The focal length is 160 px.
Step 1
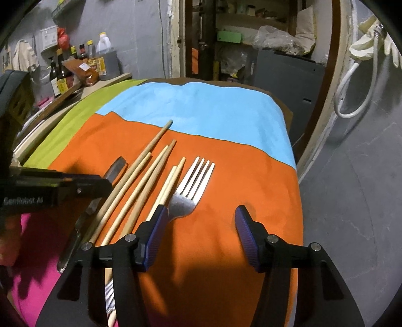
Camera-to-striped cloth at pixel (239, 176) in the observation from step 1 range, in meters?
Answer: 0.153
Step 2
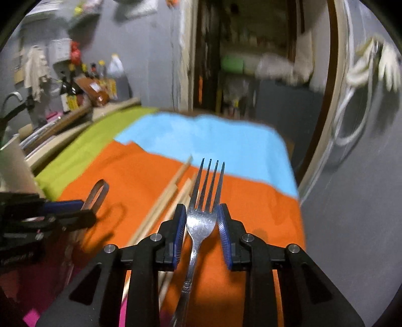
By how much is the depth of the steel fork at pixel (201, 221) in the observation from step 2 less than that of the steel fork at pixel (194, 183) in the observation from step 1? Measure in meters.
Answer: 0.026
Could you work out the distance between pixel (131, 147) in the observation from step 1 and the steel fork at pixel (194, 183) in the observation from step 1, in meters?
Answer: 0.100
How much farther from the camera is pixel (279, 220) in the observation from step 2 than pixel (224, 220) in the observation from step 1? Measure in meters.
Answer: 0.037
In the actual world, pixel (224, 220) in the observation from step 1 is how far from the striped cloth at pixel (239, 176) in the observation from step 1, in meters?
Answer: 0.050
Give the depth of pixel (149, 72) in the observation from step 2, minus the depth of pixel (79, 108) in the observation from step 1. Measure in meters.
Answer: 0.311
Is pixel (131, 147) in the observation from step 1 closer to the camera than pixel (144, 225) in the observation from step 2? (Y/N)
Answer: N
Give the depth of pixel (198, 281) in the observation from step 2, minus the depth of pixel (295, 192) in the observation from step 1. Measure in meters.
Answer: -0.029
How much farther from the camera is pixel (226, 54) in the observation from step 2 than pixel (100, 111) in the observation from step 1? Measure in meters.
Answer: 1.189
